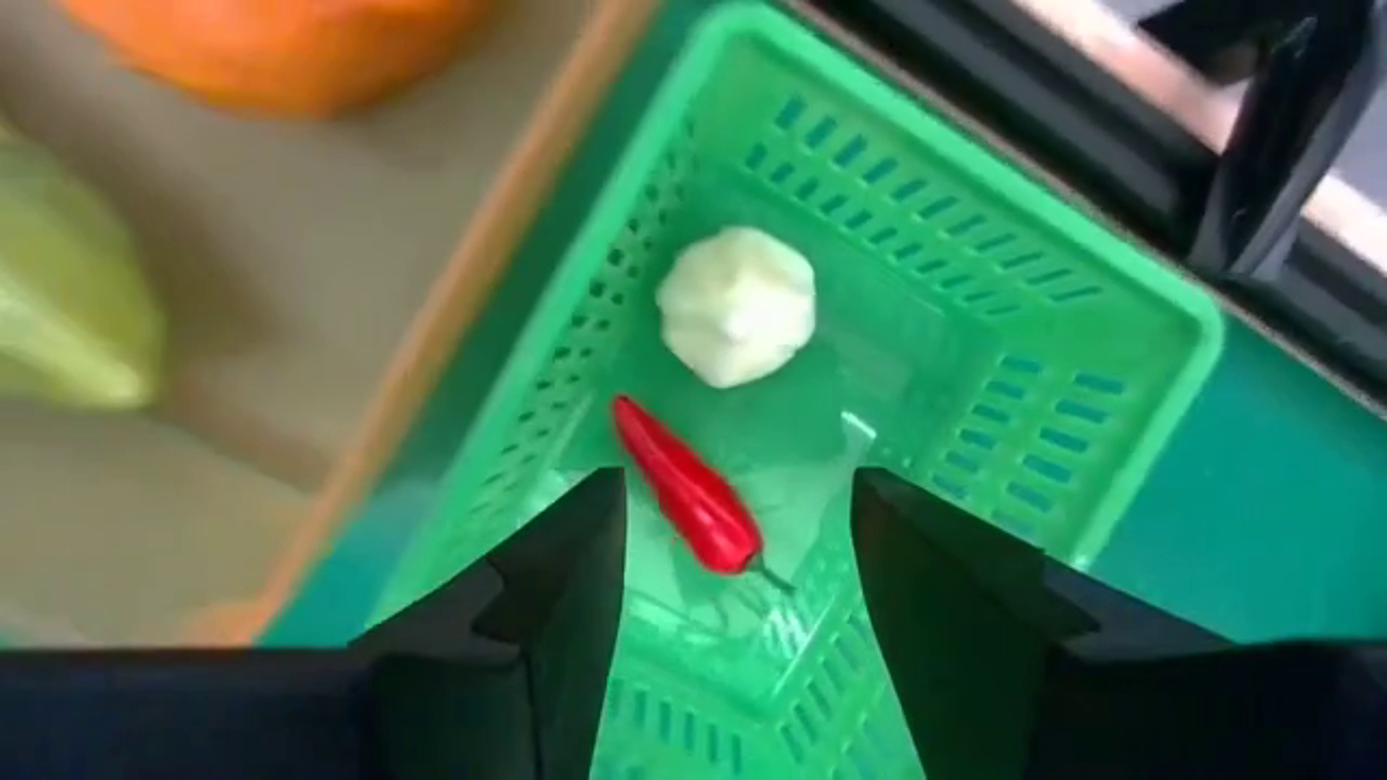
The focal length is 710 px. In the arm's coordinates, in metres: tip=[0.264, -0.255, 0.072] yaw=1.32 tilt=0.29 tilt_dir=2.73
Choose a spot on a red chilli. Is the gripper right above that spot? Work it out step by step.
Red chilli: pixel (692, 499)
Going straight down, the gripper lands at: (717, 437)
Gap right in the image ~ -0.008 m
Gap up in the image ~ -0.013 m
Image right, in the arm's axes = (cos(yaw), sin(yaw)) = (cos(1.32), sin(1.32)) = (0.248, 0.969)
Image up, in the arm's axes = (-sin(yaw), cos(yaw)) = (-0.969, 0.248)
Move = gap right * image right + gap up * image up = -0.008 * (0.248, 0.969) + (-0.013) * (-0.969, 0.248) = (0.011, -0.011) m
New position = tip + move = (0.264, -0.255) + (0.011, -0.011) = (0.275, -0.266) m
Length of the move = sqrt(0.011**2 + (-0.011)**2) = 0.016 m
Lined up (within 0.02 m)? 0.016 < 0.02, so yes
